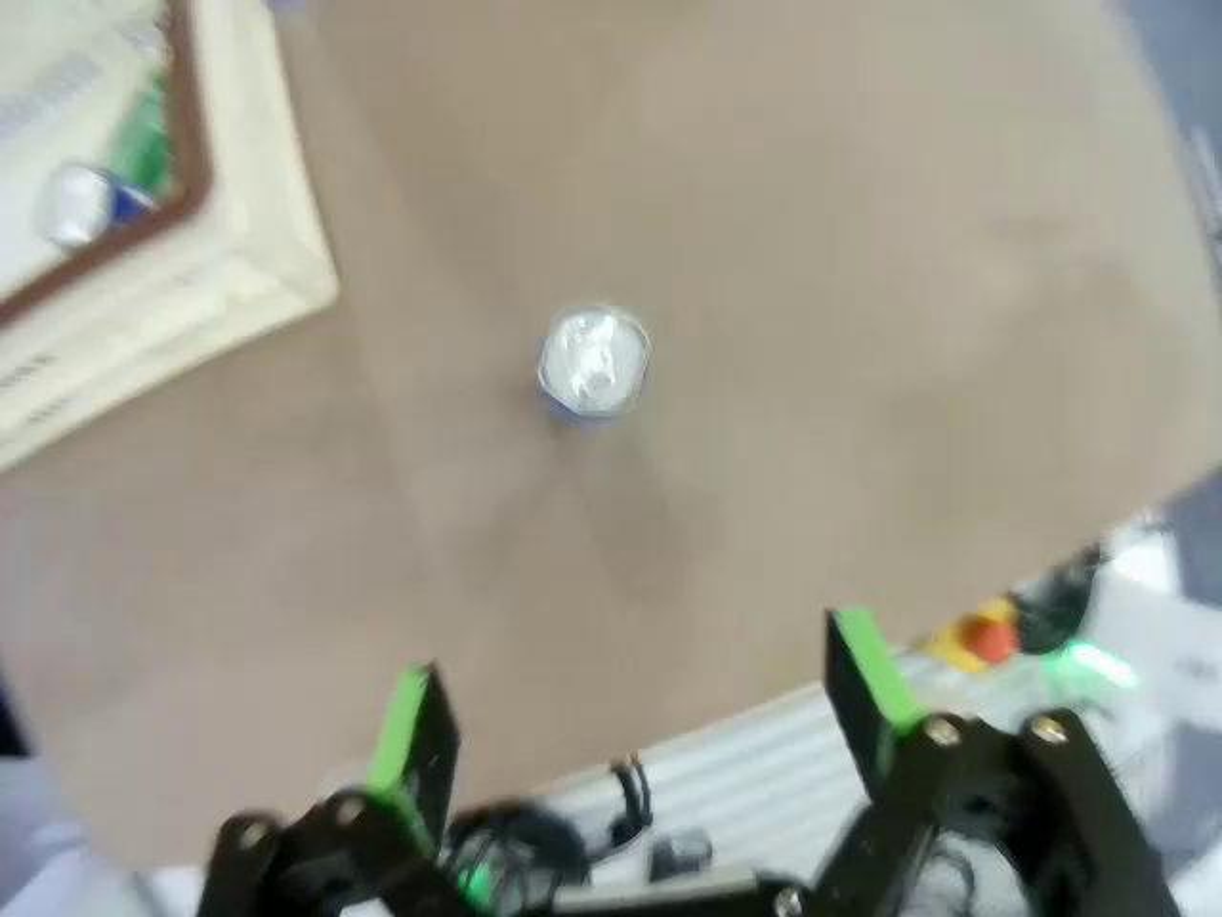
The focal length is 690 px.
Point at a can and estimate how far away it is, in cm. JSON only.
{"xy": [596, 344], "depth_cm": 31.6}
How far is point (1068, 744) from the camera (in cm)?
8.9
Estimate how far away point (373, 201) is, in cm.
42.4
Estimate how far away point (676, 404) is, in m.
0.453
